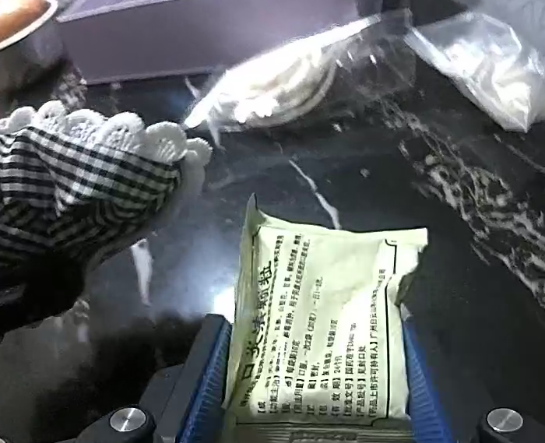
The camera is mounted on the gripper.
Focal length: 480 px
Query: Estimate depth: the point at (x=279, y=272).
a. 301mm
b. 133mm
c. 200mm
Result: b
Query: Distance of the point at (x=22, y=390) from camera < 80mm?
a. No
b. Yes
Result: a
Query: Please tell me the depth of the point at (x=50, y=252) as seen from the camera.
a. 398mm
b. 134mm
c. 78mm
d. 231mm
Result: b
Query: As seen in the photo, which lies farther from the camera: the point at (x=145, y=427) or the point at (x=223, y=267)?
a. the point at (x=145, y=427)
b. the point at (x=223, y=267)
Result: b
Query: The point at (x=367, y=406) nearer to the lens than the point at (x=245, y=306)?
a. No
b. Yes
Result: b
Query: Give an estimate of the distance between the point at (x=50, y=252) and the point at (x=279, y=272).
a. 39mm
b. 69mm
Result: b
